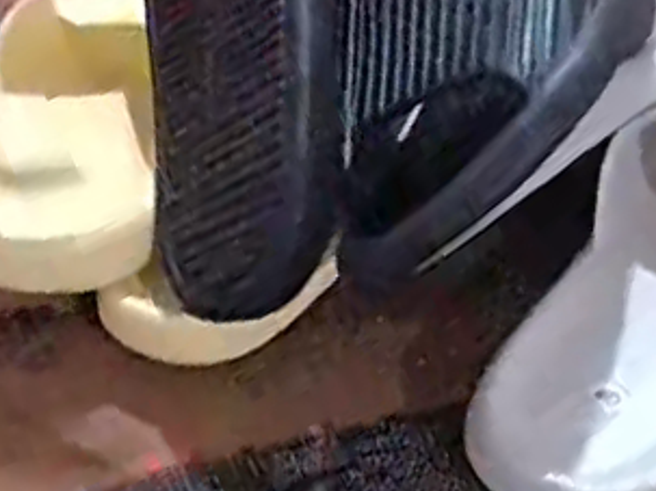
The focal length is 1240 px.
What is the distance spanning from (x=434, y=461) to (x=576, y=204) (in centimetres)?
13.0

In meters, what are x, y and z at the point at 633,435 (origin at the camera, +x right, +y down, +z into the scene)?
(0.109, 0.068, 0.439)

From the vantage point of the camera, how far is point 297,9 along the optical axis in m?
0.438

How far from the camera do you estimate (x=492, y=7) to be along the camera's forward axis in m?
0.501

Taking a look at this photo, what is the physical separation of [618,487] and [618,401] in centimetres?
3.9

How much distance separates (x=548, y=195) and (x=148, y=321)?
0.169m

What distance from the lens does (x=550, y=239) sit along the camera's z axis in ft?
1.663

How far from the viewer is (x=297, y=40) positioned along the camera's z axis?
0.431 metres

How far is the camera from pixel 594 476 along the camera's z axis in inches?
16.75

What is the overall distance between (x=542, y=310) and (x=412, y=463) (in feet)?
0.270

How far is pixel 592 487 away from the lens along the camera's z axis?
1.390ft

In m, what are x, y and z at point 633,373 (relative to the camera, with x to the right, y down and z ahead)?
(0.115, 0.048, 0.462)

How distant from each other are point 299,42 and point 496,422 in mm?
150

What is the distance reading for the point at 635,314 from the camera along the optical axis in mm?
485

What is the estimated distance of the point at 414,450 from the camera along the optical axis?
1.469 feet

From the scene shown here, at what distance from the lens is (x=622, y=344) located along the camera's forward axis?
1.551 ft

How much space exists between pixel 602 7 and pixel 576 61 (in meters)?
0.034

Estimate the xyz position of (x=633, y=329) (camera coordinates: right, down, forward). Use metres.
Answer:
(0.119, 0.033, 0.479)
